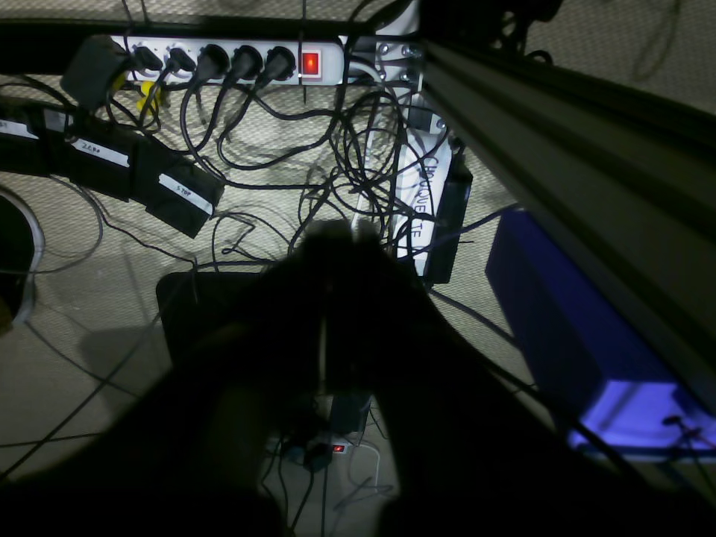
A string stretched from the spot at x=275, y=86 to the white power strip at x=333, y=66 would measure 0.099 metres.
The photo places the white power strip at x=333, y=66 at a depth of 0.559 metres.
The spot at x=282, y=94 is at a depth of 0.611 metres.
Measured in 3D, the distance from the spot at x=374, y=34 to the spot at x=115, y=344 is 0.782 metres.
